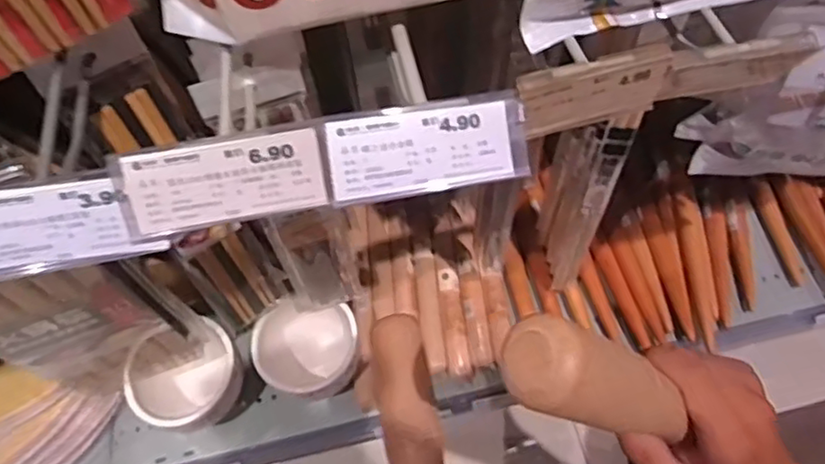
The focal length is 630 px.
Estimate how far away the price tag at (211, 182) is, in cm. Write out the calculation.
Edges: (128, 201), (323, 164)
Real size ≈ 9.5 cm
Apparent size = sqrt((323 - 128)^2 + (201 - 164)^2) = 198 px
Distance = focal length * real size / apparent size = 630 * 9.5 / 198 = 30.2 cm
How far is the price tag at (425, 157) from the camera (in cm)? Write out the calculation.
Edges: (328, 165), (524, 136)
Real size ≈ 9.8 cm
Apparent size = sqrt((524 - 328)^2 + (165 - 136)^2) = 198 px
Distance = focal length * real size / apparent size = 630 * 9.8 / 198 = 31.2 cm
